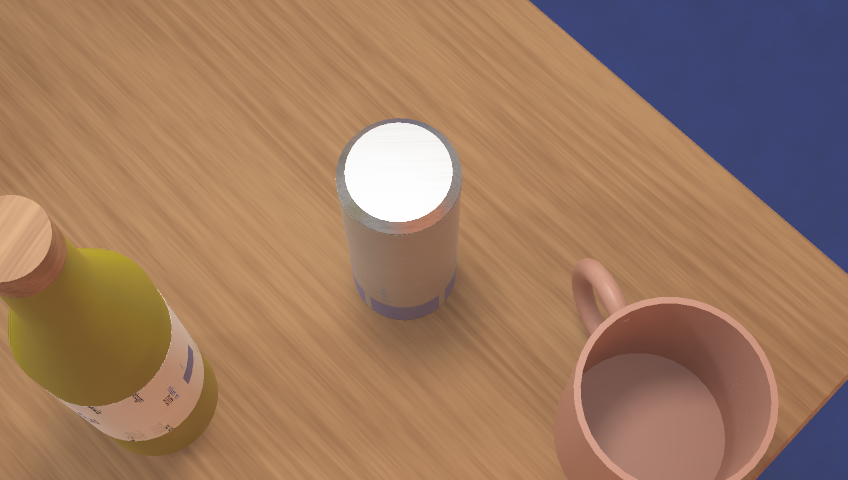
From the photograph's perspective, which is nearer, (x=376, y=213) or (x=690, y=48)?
(x=376, y=213)

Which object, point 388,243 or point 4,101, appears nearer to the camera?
point 388,243

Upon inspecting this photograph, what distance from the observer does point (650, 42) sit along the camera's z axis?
59.68 inches

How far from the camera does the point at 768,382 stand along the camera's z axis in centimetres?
51.3

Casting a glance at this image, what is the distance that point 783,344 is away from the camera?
61.0 centimetres

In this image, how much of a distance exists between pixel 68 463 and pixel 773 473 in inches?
37.03

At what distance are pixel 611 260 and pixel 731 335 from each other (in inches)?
4.26

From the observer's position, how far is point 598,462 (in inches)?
20.00

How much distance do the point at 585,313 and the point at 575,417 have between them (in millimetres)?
86

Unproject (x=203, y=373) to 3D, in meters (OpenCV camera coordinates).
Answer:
(-0.104, 0.063, 0.564)

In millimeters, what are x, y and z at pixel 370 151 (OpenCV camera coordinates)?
(-22, -37, 501)

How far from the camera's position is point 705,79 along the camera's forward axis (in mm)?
1498

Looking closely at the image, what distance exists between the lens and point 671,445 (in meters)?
0.588

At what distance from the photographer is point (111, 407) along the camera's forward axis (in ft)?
1.603

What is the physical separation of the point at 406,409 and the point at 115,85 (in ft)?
0.798

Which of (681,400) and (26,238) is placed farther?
(681,400)

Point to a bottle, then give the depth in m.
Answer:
(100, 336), 0.443 m

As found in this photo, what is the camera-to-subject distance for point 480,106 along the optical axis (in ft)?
2.155
